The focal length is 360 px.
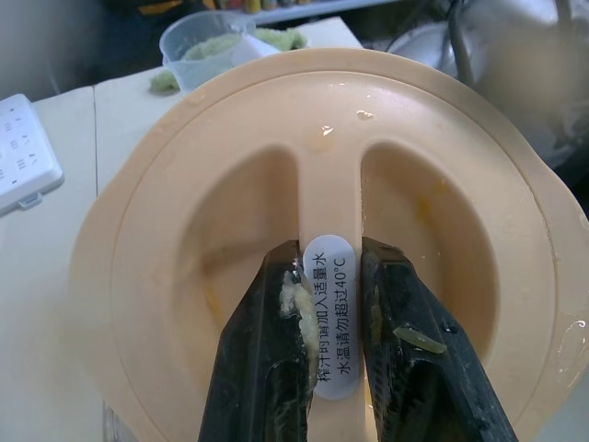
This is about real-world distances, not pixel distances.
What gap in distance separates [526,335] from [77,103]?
57.8cm

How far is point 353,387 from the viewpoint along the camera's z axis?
88 mm

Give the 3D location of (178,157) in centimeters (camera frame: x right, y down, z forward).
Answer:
(-3.2, -1.8, 10.0)

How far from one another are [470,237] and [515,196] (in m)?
0.017

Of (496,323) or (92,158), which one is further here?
(92,158)

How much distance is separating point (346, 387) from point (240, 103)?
0.265 feet

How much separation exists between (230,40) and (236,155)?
375 millimetres

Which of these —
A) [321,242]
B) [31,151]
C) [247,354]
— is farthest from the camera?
[31,151]

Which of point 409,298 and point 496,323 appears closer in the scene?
point 409,298

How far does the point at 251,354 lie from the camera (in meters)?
0.061

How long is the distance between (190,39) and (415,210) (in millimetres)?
415

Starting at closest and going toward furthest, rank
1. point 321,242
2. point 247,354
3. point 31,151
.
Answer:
point 247,354, point 321,242, point 31,151

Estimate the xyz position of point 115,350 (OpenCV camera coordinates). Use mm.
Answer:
(-47, 34, 96)

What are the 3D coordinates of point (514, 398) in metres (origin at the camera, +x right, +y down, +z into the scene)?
(0.058, 0.046, 0.094)

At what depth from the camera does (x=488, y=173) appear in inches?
3.93

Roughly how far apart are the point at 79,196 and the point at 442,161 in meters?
0.415

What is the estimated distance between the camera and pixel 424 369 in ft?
0.197

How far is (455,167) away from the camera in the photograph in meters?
0.099

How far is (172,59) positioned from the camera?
414mm

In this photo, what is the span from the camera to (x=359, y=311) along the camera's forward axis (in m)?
0.087

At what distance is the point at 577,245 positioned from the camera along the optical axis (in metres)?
0.098

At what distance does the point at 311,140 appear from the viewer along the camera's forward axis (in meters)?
0.097

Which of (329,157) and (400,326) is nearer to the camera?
(400,326)
